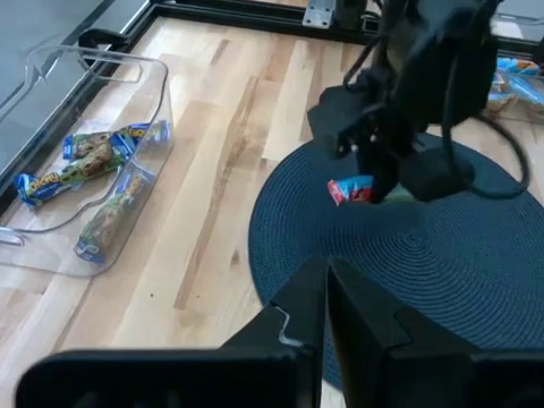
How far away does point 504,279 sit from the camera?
39.2cm

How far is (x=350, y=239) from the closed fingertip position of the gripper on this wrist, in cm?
32.1

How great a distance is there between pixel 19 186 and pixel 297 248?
1.080ft

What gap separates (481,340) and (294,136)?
340mm

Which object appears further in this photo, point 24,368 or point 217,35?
point 217,35

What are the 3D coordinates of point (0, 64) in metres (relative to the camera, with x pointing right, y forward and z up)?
(-1.481, 2.080, 0.765)

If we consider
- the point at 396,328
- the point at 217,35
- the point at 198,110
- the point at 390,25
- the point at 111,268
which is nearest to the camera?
the point at 396,328

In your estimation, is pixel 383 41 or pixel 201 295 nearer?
pixel 383 41

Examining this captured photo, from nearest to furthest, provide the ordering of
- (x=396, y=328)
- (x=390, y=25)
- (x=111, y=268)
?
1. (x=396, y=328)
2. (x=390, y=25)
3. (x=111, y=268)

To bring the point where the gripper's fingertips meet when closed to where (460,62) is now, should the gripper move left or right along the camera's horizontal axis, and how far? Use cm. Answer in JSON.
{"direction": "right", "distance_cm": 10.4}

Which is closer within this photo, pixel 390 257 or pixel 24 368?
pixel 24 368

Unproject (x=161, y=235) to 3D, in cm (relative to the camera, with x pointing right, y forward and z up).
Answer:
(-12.5, 42.4, -3.5)

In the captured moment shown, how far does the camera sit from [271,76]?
0.609m

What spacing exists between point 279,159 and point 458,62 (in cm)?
29.3

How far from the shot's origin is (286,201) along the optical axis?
0.452m

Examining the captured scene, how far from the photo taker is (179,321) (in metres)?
0.364

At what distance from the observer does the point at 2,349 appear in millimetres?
346

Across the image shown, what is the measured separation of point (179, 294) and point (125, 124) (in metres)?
0.279

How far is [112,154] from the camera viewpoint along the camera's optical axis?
1.545 ft

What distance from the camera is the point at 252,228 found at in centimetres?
42.8

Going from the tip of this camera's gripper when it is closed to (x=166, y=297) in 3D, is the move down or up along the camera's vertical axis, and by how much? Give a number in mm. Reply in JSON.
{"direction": "down", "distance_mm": 75}

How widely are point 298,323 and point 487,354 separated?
0.036 metres

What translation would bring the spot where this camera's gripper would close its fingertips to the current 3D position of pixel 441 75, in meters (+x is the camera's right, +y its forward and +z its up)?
(0.096, 0.129, 0.106)

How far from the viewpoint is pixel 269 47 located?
66.3cm

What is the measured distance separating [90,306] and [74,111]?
30.3cm

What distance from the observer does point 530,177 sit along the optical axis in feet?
1.597

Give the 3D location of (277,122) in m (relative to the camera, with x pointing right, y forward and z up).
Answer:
(0.008, 0.542, 0.119)
